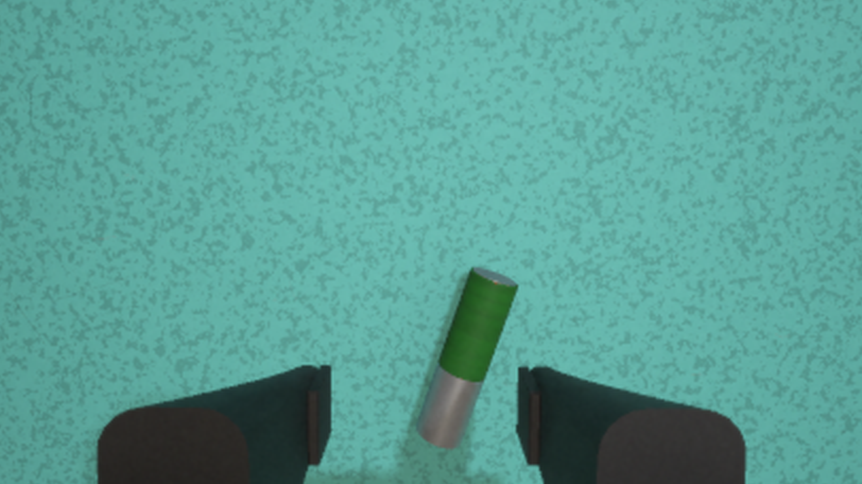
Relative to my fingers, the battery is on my right.
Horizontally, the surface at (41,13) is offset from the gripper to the left.
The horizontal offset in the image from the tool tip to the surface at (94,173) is 9 centimeters left.
